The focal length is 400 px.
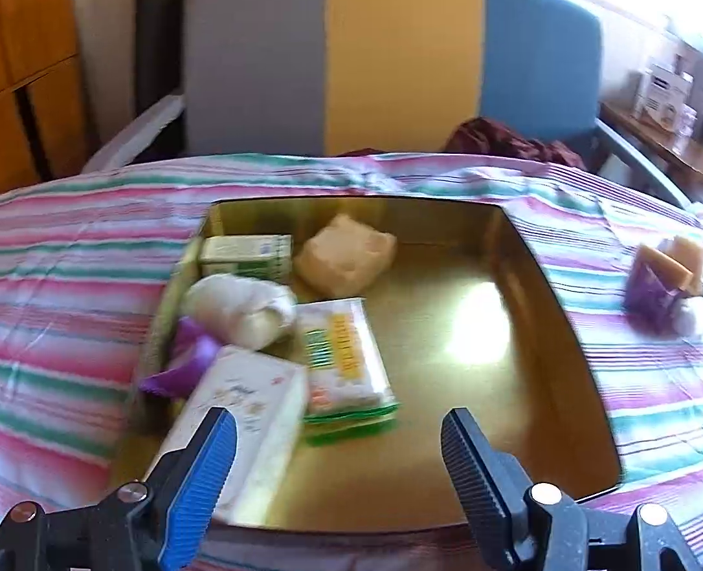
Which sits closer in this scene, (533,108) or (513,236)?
(513,236)

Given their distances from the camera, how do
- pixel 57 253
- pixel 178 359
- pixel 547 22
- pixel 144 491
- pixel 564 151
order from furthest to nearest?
pixel 547 22
pixel 564 151
pixel 57 253
pixel 178 359
pixel 144 491

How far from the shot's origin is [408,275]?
13.95 inches

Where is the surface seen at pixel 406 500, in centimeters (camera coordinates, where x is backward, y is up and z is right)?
(-21.0, -12.7, 3.4)

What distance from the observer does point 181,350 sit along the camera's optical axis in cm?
24.0

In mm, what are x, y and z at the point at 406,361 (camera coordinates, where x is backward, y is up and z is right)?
(-286, -55, 40)

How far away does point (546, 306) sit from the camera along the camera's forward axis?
10.83 inches

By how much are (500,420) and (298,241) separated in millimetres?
236

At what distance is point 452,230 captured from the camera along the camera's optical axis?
373mm

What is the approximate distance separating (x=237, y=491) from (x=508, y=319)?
0.829ft

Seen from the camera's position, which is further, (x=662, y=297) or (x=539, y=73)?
(x=539, y=73)

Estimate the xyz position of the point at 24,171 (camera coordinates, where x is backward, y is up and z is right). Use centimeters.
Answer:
(-82.5, 34.9, -93.5)

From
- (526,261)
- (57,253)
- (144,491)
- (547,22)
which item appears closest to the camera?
(144,491)

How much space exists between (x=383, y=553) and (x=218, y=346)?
164 millimetres

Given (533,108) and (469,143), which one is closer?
(469,143)

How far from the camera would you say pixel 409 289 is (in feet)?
1.117

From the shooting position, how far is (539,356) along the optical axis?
0.929ft

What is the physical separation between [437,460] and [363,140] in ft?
2.853

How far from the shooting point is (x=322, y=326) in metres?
0.276

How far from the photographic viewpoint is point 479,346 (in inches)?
11.70

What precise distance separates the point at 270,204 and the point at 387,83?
0.694 m

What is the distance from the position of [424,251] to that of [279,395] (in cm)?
22.6

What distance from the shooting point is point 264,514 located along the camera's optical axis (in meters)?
0.190
